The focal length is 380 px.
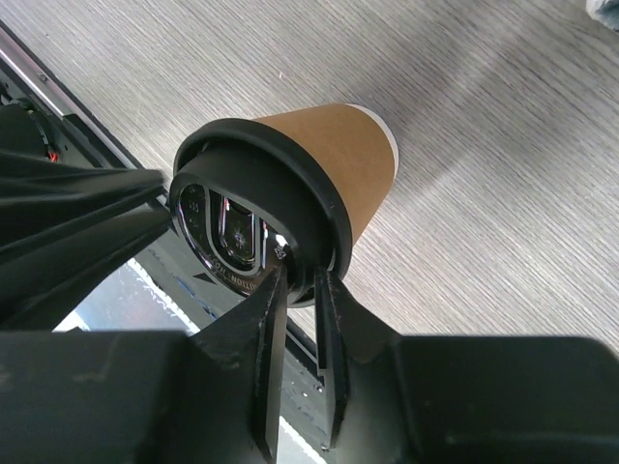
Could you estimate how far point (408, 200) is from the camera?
22.2cm

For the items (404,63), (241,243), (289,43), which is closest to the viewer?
(241,243)

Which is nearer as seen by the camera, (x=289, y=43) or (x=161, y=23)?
(x=289, y=43)

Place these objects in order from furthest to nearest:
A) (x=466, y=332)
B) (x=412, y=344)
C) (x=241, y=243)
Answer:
(x=466, y=332), (x=241, y=243), (x=412, y=344)

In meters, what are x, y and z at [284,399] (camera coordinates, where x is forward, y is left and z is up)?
(0.417, 0.029, -0.186)

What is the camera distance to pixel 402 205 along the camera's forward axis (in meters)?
0.23

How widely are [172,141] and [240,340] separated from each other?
0.28 meters

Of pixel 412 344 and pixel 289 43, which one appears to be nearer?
pixel 412 344

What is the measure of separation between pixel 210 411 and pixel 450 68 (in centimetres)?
18.2

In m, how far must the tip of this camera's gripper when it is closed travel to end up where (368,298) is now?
0.14

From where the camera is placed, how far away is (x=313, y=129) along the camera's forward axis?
16.2 centimetres

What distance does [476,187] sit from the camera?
19.7 centimetres

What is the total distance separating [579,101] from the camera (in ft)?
0.51

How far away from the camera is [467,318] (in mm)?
238

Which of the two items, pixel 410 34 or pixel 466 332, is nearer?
pixel 410 34

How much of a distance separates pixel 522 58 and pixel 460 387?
0.17 m

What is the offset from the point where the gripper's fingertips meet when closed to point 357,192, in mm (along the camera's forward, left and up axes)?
(14, -23, 35)

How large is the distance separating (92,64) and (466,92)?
31.7 cm

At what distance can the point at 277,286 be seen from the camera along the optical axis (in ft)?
0.39

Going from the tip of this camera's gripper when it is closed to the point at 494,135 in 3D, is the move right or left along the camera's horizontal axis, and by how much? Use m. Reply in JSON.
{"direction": "right", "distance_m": 0.091}

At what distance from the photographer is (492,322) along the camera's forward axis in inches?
9.02

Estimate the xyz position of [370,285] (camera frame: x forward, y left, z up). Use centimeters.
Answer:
(27.1, -4.3, -3.9)

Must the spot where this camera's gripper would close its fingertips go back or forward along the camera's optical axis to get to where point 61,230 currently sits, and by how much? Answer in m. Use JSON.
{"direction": "back", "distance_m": 0.037}

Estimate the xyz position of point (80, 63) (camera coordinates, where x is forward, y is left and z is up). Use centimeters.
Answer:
(33.8, 20.8, 15.2)

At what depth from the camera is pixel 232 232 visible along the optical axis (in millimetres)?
161

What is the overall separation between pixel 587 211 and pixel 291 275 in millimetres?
140
